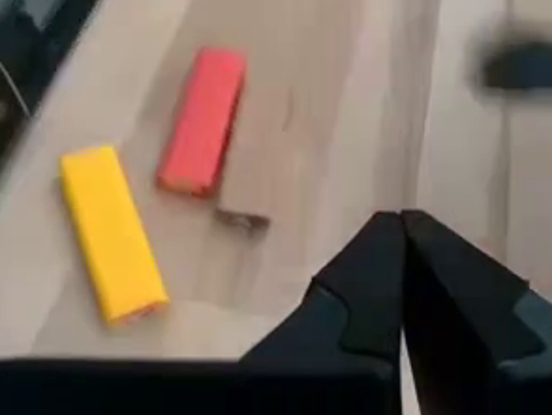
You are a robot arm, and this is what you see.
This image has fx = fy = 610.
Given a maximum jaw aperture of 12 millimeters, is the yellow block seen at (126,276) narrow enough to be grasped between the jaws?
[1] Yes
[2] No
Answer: 2
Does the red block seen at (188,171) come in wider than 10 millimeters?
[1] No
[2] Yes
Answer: 2
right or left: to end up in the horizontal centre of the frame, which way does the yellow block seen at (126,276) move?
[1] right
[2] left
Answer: 1
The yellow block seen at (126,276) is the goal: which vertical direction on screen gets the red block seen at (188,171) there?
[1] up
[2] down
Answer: 2
